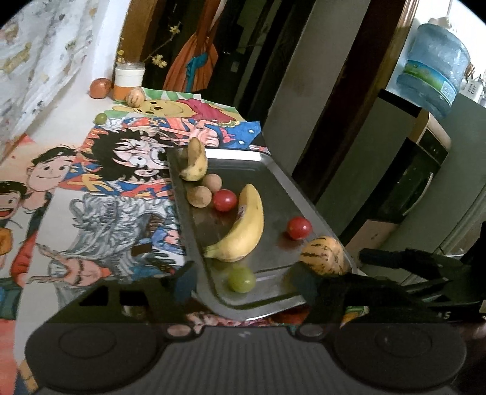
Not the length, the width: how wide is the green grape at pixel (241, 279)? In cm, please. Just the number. 2.7
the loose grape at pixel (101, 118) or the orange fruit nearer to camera loose grape
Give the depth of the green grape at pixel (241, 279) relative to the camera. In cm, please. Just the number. 19.8
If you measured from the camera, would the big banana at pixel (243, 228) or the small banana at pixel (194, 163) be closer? big banana
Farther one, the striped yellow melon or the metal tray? metal tray
